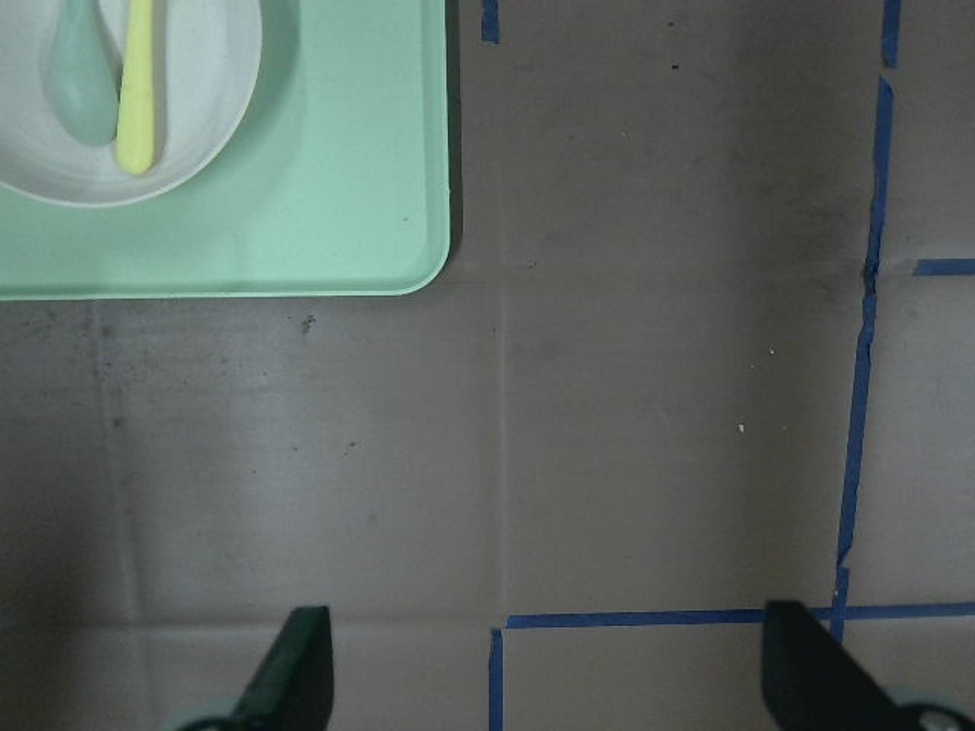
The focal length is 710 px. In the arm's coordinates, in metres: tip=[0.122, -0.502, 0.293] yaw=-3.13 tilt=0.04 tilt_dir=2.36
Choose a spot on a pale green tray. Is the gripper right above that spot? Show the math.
Pale green tray: pixel (323, 198)
Spot straight below the gripper: (500, 398)
Error right in the image ≈ -0.103 m
Error up in the image ≈ 0.125 m
Image right, in the arm's axes = (cos(yaw), sin(yaw)) = (cos(-3.13), sin(-3.13)) = (-1.000, -0.012)
Image up, in the arm's axes = (-sin(yaw), cos(yaw)) = (0.012, -1.000)
Move = error right × image right + error up × image up = -0.103 × (-1.000, -0.012) + 0.125 × (0.012, -1.000) = (0.104, -0.124) m
New position = tip + move = (0.122, -0.502) + (0.104, -0.124) = (0.226, -0.626) m
Distance to move = √(0.104² + (-0.124)²) = 0.162 m
Lined up (within 0.02 m)? 0.162 ≥ 0.02, so no
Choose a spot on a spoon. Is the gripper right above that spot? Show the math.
Spoon: pixel (79, 67)
Spot straight below the gripper: (500, 398)
Error right in the image ≈ -0.236 m
Error up in the image ≈ 0.202 m
Image right, in the arm's axes = (cos(yaw), sin(yaw)) = (cos(-3.13), sin(-3.13)) = (-1.000, -0.012)
Image up, in the arm's axes = (-sin(yaw), cos(yaw)) = (0.012, -1.000)
Move = error right × image right + error up × image up = -0.236 × (-1.000, -0.012) + 0.202 × (0.012, -1.000) = (0.238, -0.199) m
New position = tip + move = (0.122, -0.502) + (0.238, -0.199) = (0.360, -0.701) m
Distance to move = √(0.238² + (-0.199)²) = 0.310 m
Lined up (within 0.02 m)? 0.310 ≥ 0.02, so no
